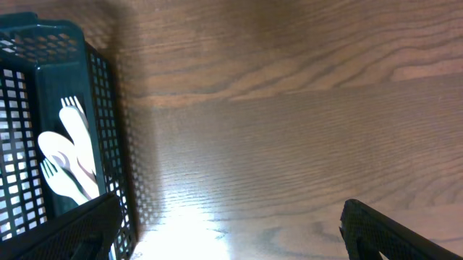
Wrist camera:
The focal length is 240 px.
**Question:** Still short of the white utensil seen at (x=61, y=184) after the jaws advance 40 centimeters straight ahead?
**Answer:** No

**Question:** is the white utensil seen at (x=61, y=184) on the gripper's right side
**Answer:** No

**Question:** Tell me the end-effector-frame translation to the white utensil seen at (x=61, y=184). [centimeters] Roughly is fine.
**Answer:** Go 21 centimeters to the left, 11 centimeters down and 16 centimeters forward.

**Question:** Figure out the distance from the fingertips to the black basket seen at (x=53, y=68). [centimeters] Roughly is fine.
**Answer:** My estimate: 33 centimeters.

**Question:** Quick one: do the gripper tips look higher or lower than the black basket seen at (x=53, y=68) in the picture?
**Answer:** The gripper tips are lower in the picture.

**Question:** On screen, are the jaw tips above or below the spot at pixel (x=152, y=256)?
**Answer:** The jaw tips appear above the spot at pixel (x=152, y=256) in the image.

